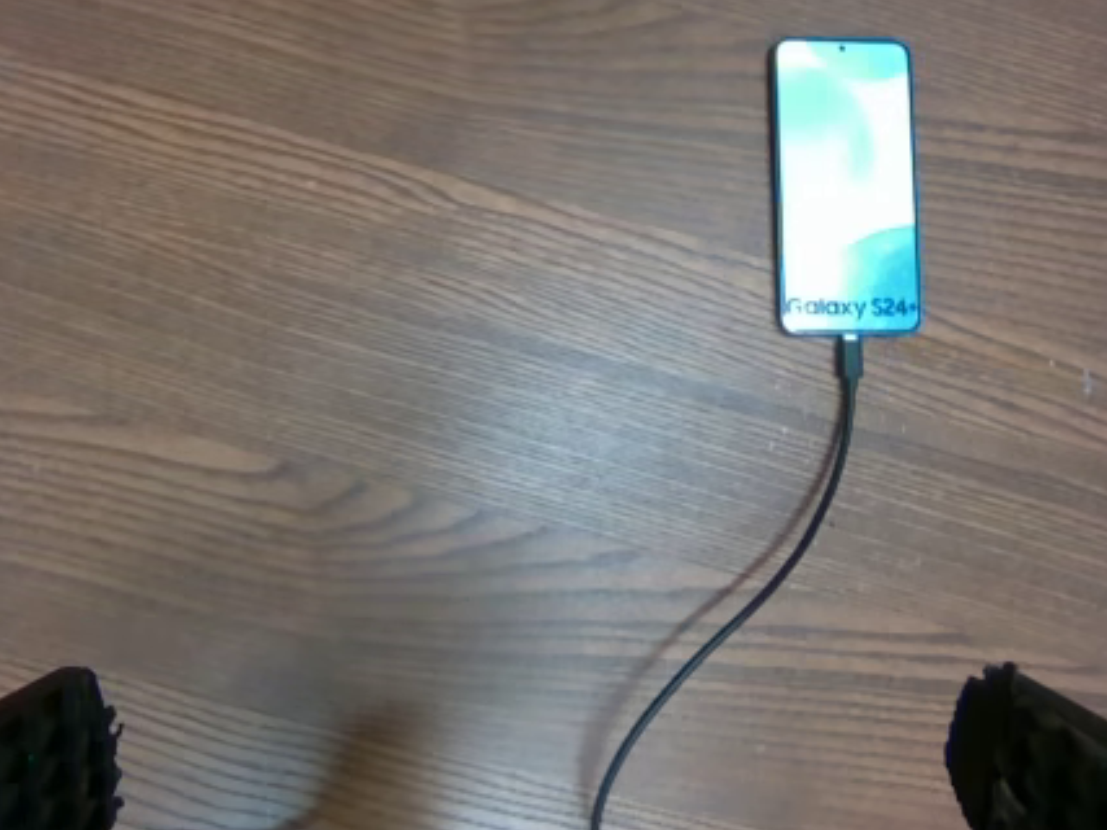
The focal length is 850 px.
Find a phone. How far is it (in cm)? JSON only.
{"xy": [846, 182], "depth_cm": 43.6}
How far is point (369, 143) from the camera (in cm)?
42.8
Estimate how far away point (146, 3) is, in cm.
42.4
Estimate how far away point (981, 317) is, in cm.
44.6
